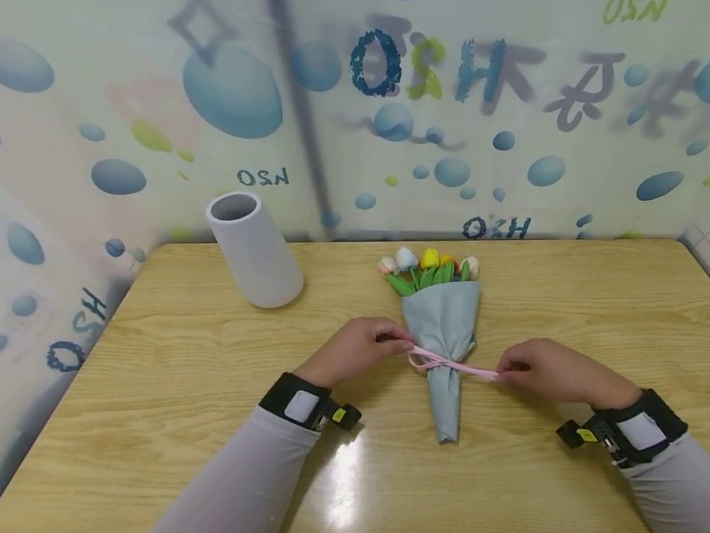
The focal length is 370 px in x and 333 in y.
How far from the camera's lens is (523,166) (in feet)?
1.851

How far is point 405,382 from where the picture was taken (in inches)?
20.14

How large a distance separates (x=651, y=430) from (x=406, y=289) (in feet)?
1.180

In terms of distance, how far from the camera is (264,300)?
1.949ft

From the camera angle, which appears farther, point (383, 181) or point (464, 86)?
point (383, 181)

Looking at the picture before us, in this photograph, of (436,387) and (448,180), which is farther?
(448,180)

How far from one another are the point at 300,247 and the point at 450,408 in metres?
0.418

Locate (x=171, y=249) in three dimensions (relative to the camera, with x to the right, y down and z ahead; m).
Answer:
(-0.334, -0.034, 0.741)

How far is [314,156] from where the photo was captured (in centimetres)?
58.0

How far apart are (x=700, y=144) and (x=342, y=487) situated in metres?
1.799

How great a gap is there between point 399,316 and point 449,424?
19.3cm

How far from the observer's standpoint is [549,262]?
629 mm

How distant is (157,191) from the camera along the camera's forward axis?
2.153 ft

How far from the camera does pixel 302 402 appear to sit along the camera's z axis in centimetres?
40.2

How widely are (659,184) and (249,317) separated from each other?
68.5 cm

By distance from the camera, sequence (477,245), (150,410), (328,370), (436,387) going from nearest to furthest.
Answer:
1. (328,370)
2. (436,387)
3. (150,410)
4. (477,245)

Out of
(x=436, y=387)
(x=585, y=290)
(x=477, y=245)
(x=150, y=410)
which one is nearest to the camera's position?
(x=436, y=387)

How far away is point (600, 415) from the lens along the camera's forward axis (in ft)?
1.195

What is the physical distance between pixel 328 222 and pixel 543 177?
0.379m

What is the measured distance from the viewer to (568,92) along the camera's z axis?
46.8 centimetres

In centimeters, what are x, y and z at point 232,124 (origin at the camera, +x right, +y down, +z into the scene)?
(-16.4, -21.6, 53.9)

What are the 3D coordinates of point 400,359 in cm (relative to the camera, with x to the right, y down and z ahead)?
(6.5, 14.8, 52.7)

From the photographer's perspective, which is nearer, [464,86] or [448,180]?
[464,86]
